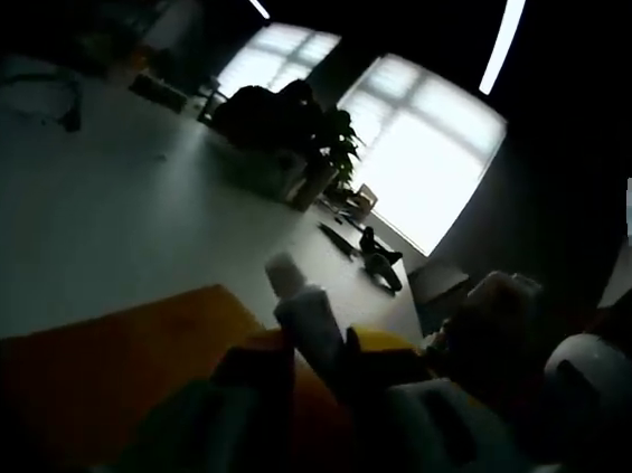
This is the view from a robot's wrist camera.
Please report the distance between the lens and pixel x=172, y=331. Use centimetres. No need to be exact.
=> around 10 centimetres
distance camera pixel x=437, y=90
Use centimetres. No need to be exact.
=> around 213 centimetres
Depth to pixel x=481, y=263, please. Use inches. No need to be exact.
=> around 76 inches
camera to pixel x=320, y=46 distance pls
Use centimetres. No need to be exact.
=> around 267 centimetres
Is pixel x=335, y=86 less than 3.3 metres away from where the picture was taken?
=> yes
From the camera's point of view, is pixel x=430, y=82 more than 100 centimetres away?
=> yes
